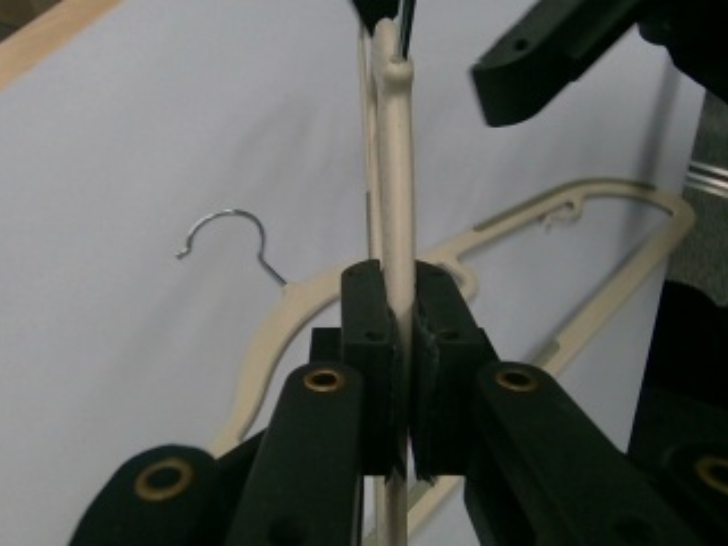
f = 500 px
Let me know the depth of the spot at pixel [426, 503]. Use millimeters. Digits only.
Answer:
216
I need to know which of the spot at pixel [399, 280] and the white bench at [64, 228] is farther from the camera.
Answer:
white bench at [64, 228]
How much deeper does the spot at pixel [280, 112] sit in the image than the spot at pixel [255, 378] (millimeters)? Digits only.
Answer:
112
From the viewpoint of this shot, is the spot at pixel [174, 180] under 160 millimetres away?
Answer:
Nope.
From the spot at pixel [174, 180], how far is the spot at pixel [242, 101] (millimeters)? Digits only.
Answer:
87
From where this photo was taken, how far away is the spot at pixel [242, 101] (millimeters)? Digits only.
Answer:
367
